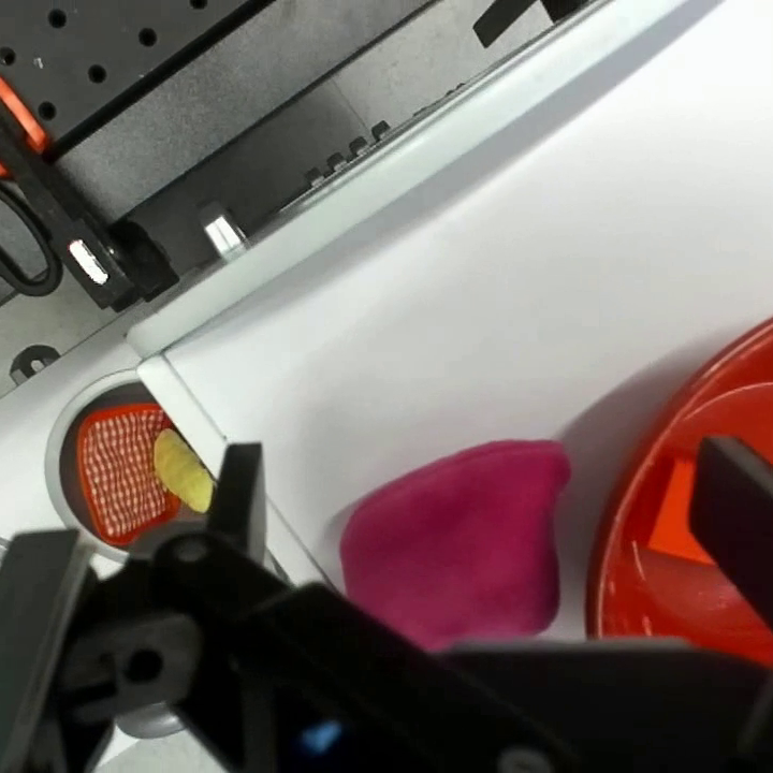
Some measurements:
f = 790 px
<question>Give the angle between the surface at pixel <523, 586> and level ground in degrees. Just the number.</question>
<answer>14</answer>
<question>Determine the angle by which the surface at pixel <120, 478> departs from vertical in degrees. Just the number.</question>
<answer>79</answer>
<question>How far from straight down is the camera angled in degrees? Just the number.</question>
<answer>13</answer>
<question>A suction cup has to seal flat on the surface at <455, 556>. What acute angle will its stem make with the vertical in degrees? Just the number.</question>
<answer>17</answer>
